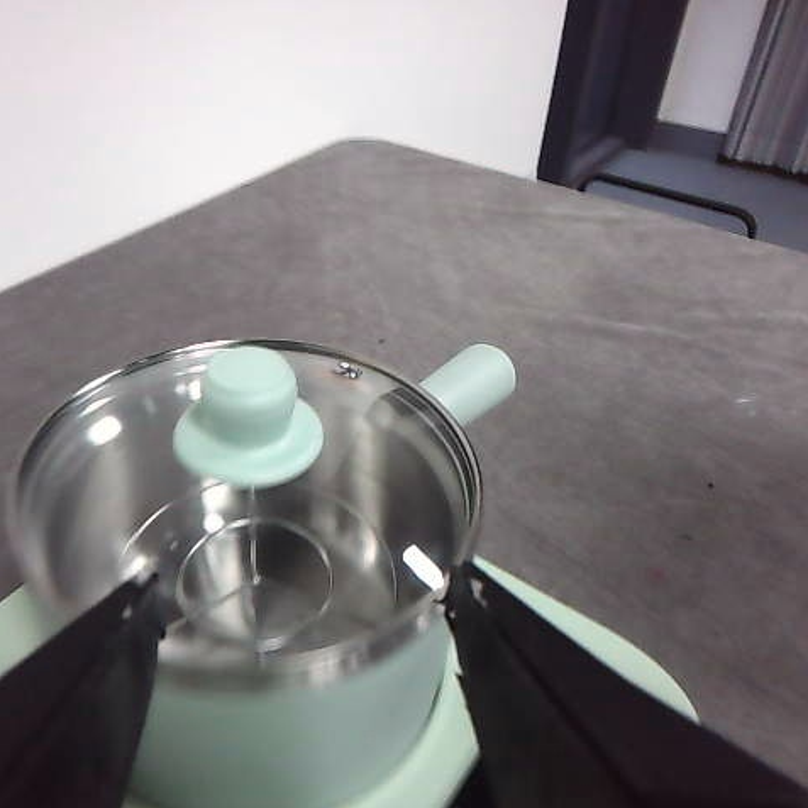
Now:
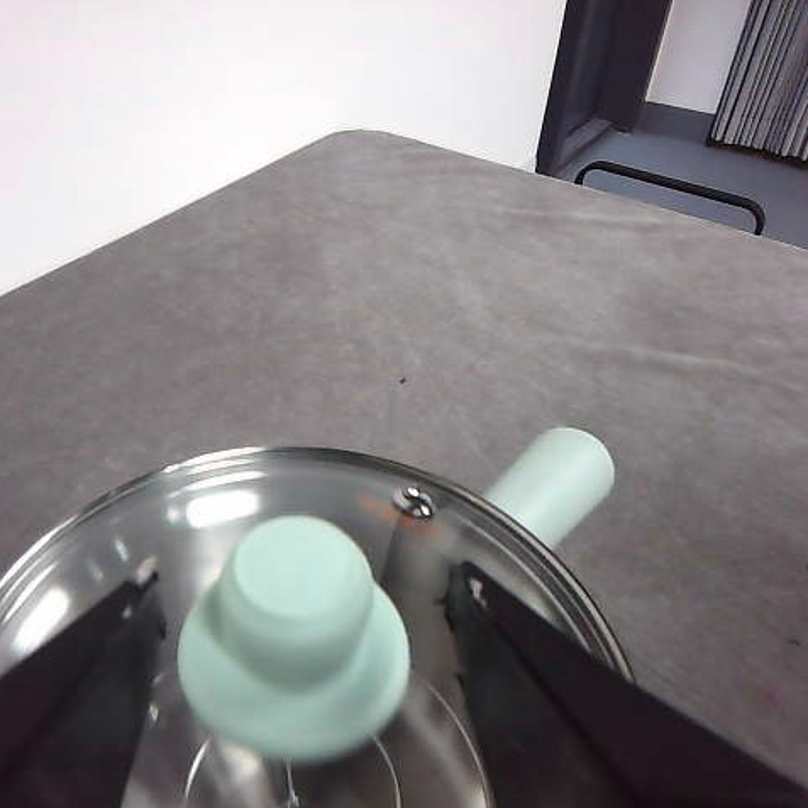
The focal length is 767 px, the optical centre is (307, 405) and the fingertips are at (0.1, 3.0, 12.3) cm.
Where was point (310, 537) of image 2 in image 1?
[259, 355]
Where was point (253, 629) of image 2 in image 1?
[219, 402]
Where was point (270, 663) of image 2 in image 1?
[230, 427]
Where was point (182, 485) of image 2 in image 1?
[186, 366]
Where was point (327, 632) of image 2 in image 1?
[265, 406]
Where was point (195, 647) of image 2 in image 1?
[185, 432]
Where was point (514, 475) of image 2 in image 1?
[436, 376]
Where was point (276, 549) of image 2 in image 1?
[236, 360]
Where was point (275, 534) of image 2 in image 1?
[236, 353]
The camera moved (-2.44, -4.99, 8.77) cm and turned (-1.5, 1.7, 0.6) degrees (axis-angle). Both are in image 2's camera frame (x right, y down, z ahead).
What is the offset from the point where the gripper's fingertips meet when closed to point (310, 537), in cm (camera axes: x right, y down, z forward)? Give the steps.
In image 1: (259, 355)
Lens distortion: small
Corrected for the turn = (259, 355) rotated by (1.5, -1.7, -0.6) degrees = (235, 335)
Shift in y = 335 − 537 = -202 px
Pixels from centre = 335 − 405 = -70 px
Depth = (focal length × move down − pixels from centre × move ahead) ÷ shift = (767 × (-4.99) − (-70) × 8.77) ÷ (-202) = (-3827.33 − (-613.9)) ÷ (-202) = -3213.43 ÷ (-202) = 15.9 cm
Right of the camera = (x − centre x) × depth ÷ focal length = (310 − 307) × 15.9 ÷ 767 = 0.1 cm
Down from the camera = (y − centre y) × depth ÷ focal length = (537 − 405) × 15.9 ÷ 767 = 2.7 cm
Offset = (right, down, depth) − fingertips = (0.1, 2.7, 15.9) − (0.1, 3.0, 12.3) = (0.0, -0.3, 3.6) cm
Between the fingers? no
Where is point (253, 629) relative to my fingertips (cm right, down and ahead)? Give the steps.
In image 1: (219, 402)
Lens distortion: small
Corrected for the turn = (219, 402) rotated by (1.5, -1.7, -0.6) degrees = (196, 383)
Shift in y = 383 − 629 = -246 px
Pixels from centre = 383 − 405 = -22 px
Depth = (focal length × move down − pixels from centre × move ahead) ÷ shift = (767 × (-4.99) − (-22) × 8.77) ÷ (-246) = (-3827.33 − (-192.94)) ÷ (-246) = -3634.39 ÷ (-246) = 14.8 cm
Right of the camera = (x − centre x) × depth ÷ focal length = (253 − 307) × 14.8 ÷ 767 = -1.0 cm
Down from the camera = (y − centre y) × depth ÷ focal length = (629 − 405) × 14.8 ÷ 767 = 4.3 cm
Offset = (right, down, depth) − fingertips = (-1.0, 4.3, 14.8) − (0.1, 3.0, 12.3) = (-1.1, 1.3, 2.5) cm
Between the fingers? no
